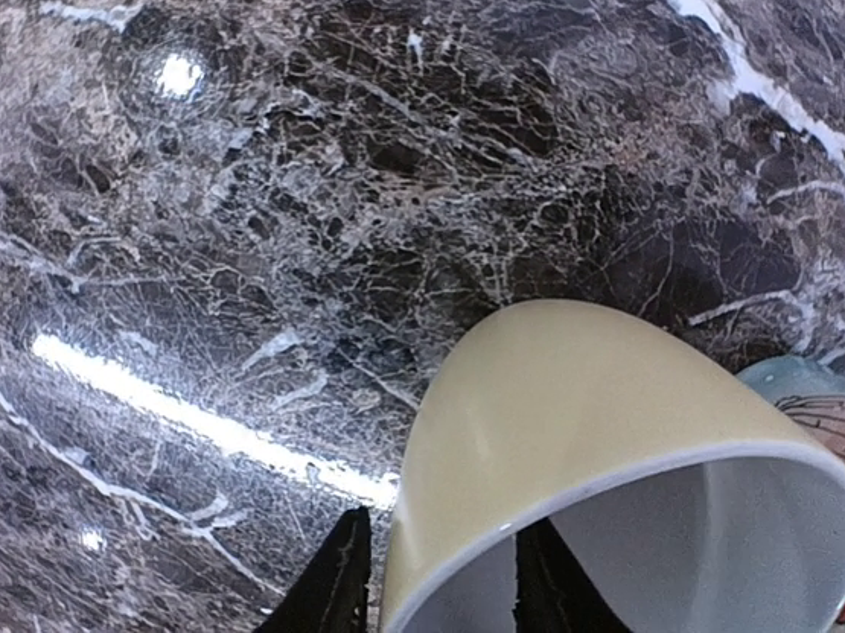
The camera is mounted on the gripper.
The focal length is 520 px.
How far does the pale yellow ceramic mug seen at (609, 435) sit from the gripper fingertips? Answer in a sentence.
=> The fingertips are 0.050 m from the pale yellow ceramic mug seen at (609, 435).
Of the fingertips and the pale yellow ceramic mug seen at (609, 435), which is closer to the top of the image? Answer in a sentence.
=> The pale yellow ceramic mug seen at (609, 435) is nearer the top of the image than the fingertips.
